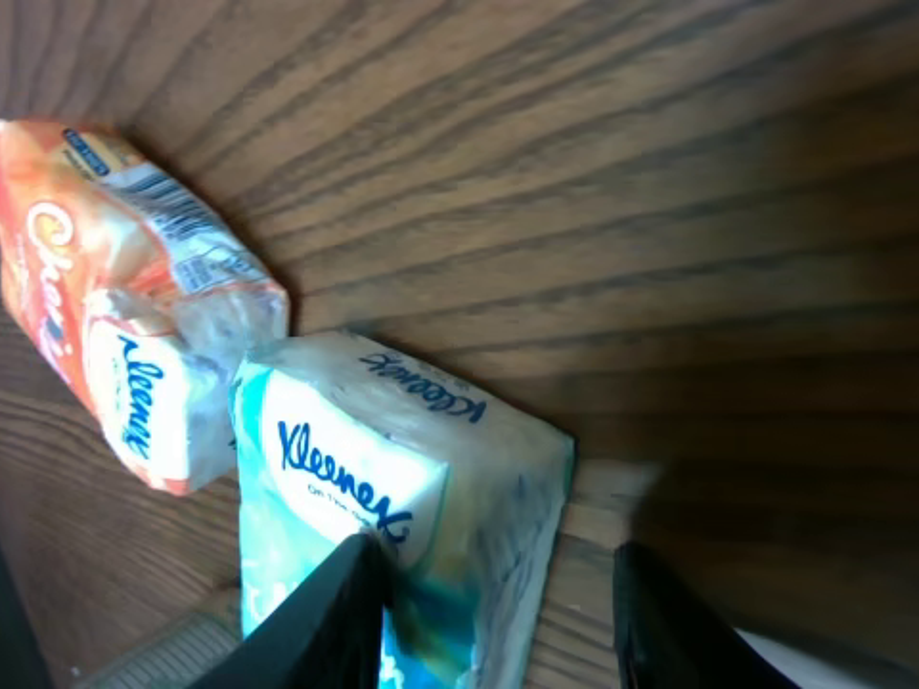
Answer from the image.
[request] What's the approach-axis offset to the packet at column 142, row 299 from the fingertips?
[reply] 34 millimetres.
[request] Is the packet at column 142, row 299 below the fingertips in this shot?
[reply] No.
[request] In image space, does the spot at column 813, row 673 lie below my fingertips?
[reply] Yes.
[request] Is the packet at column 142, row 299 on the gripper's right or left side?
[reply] Left.
